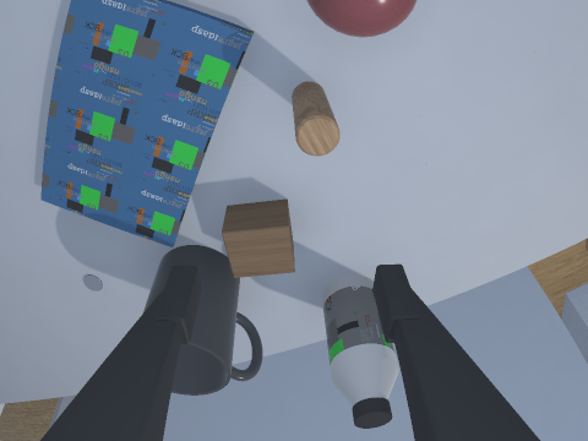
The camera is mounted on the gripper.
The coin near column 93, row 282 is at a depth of 35.5 cm.
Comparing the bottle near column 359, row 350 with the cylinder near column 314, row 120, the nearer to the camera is the cylinder.
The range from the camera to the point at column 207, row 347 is 25.5 cm.
